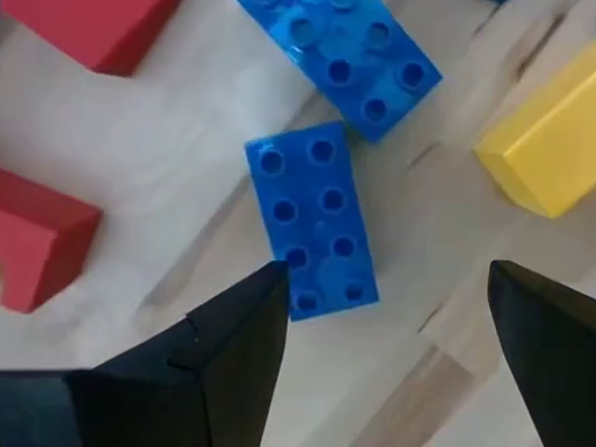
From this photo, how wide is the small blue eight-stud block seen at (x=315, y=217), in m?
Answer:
About 0.032m across.
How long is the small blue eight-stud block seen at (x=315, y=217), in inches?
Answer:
Roughly 2.5in at its longest.
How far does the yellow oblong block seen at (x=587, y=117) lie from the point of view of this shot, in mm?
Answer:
It's 139mm away.
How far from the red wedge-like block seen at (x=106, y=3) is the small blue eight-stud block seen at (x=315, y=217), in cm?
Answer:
It comes to 8.9cm.
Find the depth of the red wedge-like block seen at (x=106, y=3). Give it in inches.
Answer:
Somewhere near 5.0in.
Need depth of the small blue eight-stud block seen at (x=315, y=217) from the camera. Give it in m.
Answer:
About 0.146m from the camera.
